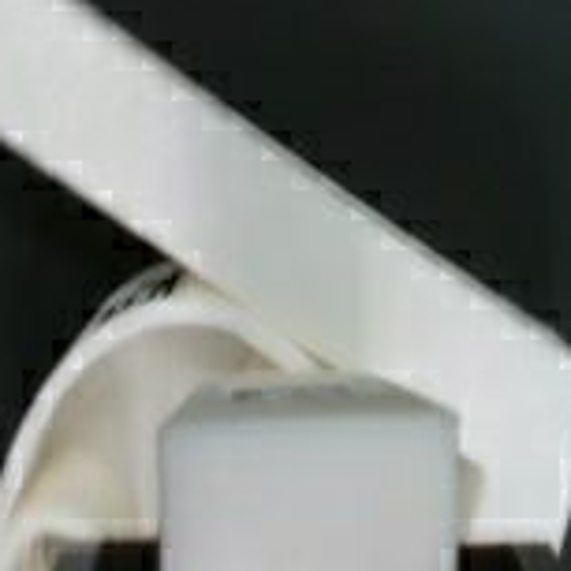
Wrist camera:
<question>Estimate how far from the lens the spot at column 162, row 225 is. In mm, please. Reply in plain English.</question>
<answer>The distance between the lens and the spot at column 162, row 225 is 131 mm.</answer>
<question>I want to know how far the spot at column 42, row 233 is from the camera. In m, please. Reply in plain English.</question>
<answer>The spot at column 42, row 233 appears at a camera distance of 0.160 m.</answer>
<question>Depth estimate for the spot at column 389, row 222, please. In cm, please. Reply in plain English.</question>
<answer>From where the picture was taken, the spot at column 389, row 222 is about 15.9 cm away.</answer>
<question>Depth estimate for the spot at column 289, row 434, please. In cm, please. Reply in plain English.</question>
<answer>Relative to the camera, the spot at column 289, row 434 sits at a depth of 7.4 cm.</answer>
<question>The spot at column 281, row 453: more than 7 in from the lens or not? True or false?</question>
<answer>False.</answer>
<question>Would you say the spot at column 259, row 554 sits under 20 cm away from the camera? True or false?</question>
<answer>True.</answer>
